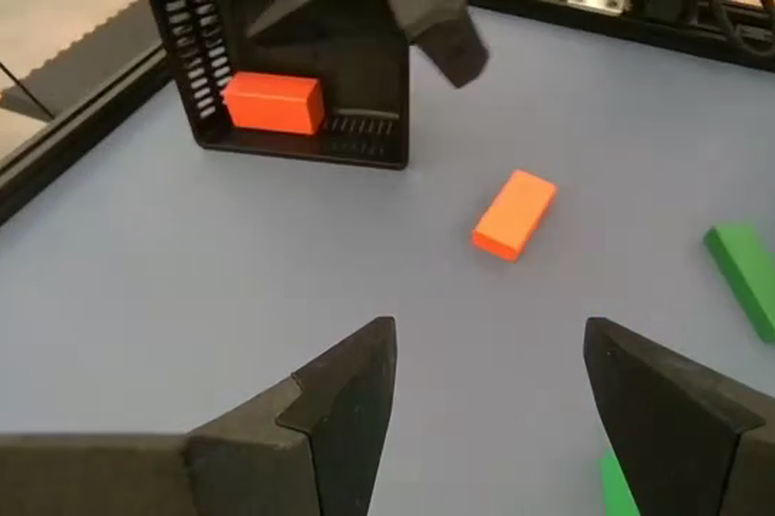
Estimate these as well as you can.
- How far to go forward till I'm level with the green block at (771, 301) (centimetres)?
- About 14.1 centimetres.
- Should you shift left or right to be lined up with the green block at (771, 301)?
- Right.
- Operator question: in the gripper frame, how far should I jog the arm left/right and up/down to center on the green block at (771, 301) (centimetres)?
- Right 17.2 centimetres and down 5.5 centimetres.
